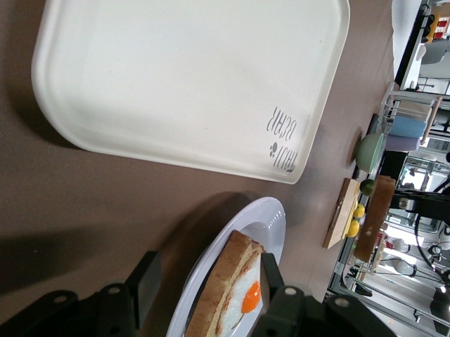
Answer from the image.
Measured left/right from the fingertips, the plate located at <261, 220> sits 4.8 centimetres right.
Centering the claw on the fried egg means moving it 2.7 centimetres right and 7.3 centimetres down.
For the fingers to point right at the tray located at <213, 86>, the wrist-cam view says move up.
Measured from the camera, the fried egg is 27.3 centimetres away.
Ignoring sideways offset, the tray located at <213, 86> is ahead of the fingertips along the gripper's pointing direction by 6.0 centimetres.
